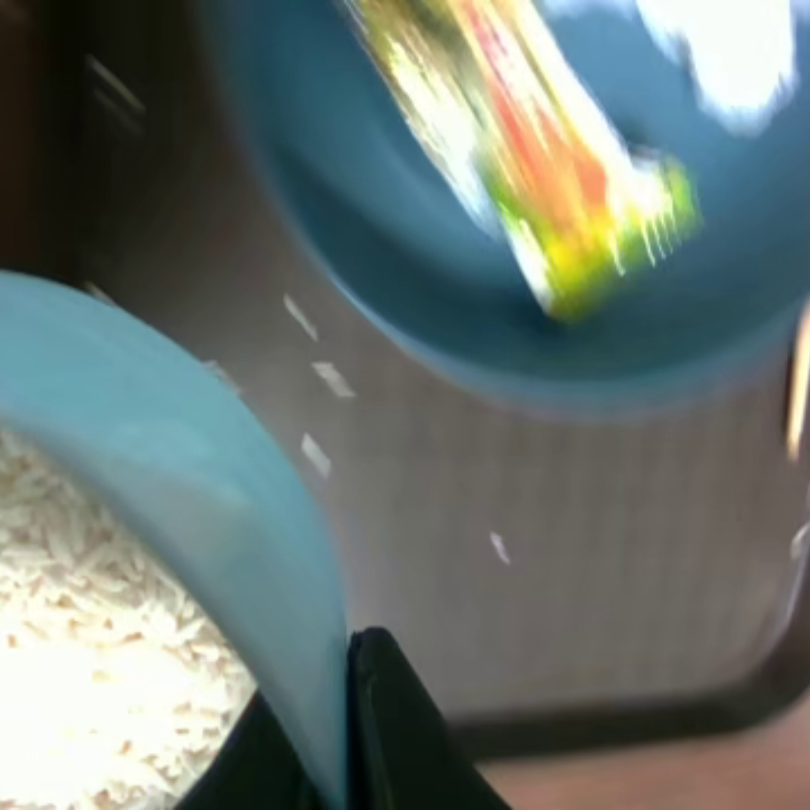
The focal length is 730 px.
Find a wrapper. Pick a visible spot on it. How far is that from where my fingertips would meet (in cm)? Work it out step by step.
Where the fingertips would meet: at (323, 664), depth ≈ 9.5 cm
Wrapper: at (588, 203), depth ≈ 21.0 cm
Forward = object depth - fingertip depth = 21.0 - 9.5 = 11.5 cm
Right of the fingertips ≈ 7.5 cm
Down from the fingertips ≈ -9.2 cm
Distance = √(forward² + right² + down²) = √(11.5² + 7.5² + (-9.2)²) = 16.5 cm
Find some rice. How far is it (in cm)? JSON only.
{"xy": [48, 687], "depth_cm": 13.1}
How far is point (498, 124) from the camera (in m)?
0.199
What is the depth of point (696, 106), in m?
0.223
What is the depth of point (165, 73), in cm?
19.1
